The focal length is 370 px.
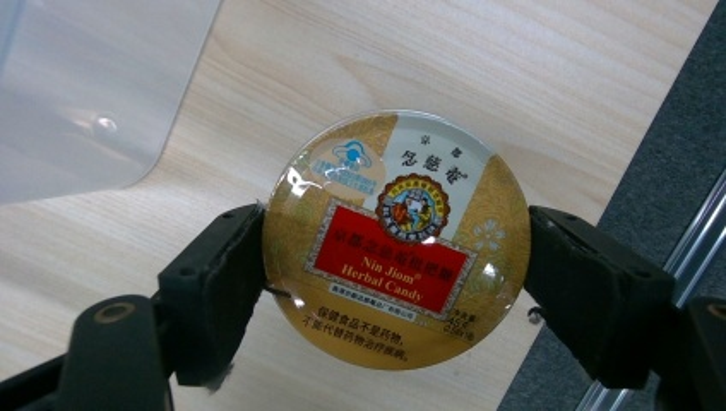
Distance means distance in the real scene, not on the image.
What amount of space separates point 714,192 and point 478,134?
39.31 inches

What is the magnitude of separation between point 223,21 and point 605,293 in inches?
6.97

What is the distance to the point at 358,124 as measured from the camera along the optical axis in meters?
0.085

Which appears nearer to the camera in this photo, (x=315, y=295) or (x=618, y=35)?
(x=315, y=295)

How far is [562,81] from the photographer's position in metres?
0.172

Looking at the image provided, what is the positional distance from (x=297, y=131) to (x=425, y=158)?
0.101 m

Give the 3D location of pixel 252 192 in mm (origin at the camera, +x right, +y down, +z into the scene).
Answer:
(-52, -6, 176)

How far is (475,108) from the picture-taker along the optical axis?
17.3cm

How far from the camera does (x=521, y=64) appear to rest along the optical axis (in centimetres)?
17.1

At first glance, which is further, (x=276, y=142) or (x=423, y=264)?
(x=276, y=142)

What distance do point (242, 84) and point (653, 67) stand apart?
0.624 feet

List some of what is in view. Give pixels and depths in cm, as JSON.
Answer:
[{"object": "round gold candy tin", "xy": [394, 237], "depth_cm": 8.8}, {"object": "box", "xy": [95, 95], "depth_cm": 17.0}]

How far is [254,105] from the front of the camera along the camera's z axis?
0.564ft

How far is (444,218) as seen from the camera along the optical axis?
0.088m

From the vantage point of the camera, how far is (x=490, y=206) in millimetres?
87

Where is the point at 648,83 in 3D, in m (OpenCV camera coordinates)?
(0.133, -0.057, 0.172)

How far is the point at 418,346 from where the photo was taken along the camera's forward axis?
0.092 metres

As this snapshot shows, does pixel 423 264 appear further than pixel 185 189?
No
